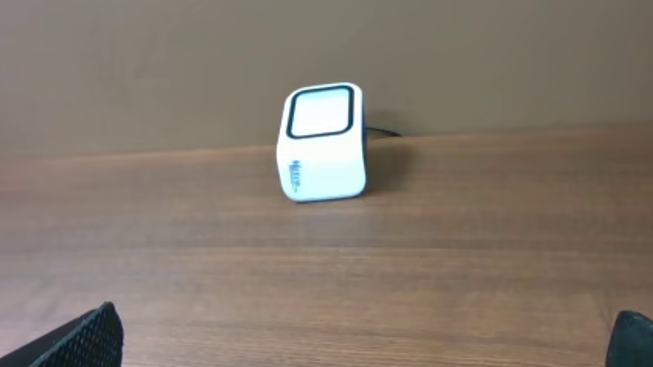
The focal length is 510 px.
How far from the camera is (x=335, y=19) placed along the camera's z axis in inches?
22.90

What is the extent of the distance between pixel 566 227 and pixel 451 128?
234mm

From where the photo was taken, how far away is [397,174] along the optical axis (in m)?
0.548

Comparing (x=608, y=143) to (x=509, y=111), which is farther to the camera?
(x=509, y=111)

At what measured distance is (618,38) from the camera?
1.669ft

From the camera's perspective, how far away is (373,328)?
357 mm

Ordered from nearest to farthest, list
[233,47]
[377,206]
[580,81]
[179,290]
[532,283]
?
1. [532,283]
2. [179,290]
3. [377,206]
4. [580,81]
5. [233,47]

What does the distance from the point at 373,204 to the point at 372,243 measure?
0.219 feet

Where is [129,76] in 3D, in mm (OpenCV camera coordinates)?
(-266, -146, 698)

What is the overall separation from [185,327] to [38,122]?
0.541 m

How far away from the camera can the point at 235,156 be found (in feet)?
2.242

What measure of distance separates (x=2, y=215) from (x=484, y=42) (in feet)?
2.031

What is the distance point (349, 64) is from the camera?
606mm

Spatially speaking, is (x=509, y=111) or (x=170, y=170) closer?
(x=509, y=111)

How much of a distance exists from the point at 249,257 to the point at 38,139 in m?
0.519

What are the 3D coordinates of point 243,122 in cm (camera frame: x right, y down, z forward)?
(-11.1, -8.4, 68.9)

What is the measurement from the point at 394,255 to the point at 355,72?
0.270 metres

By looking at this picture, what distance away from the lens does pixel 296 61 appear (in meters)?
0.622

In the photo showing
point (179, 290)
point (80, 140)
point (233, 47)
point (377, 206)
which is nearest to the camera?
point (179, 290)

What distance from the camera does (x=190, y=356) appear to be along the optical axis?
371 mm

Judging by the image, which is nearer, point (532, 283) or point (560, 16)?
point (532, 283)

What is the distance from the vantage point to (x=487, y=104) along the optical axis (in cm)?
58.6

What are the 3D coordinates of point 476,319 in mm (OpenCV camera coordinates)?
(103, 93, 344)
